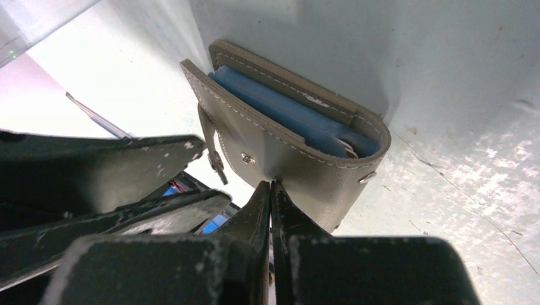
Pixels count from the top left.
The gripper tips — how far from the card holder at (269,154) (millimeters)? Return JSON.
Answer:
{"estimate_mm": 48}
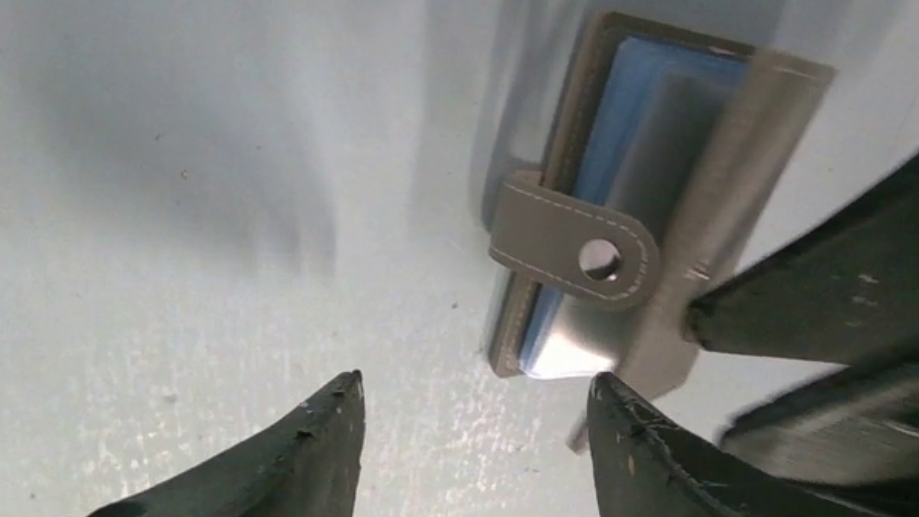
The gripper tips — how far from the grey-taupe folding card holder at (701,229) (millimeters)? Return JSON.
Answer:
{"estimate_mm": 78}
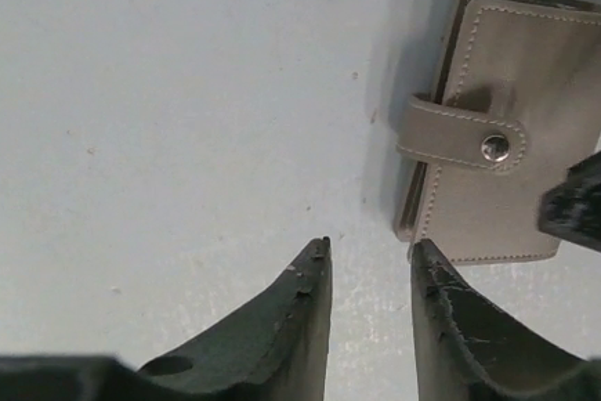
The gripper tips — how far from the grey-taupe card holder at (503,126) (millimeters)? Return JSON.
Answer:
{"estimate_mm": 85}
